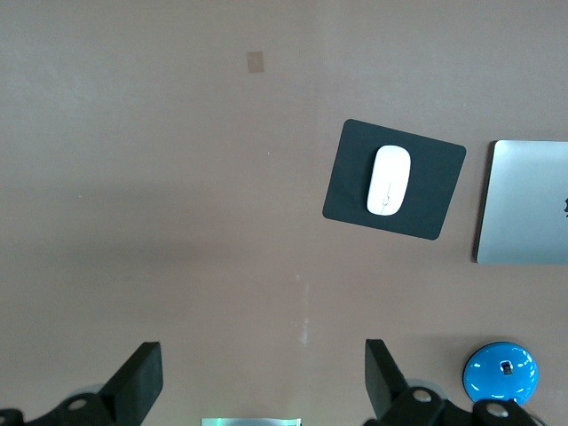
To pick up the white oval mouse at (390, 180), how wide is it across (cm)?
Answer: Best guess: 5.7 cm.
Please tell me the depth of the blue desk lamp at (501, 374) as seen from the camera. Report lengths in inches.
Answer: I'd estimate 25.0 in.
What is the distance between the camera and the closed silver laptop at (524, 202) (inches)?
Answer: That's 22.6 in.
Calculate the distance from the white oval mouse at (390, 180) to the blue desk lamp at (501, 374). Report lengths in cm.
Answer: About 43.2 cm apart.
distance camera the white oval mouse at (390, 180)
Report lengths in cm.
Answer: Depth: 54.4 cm.
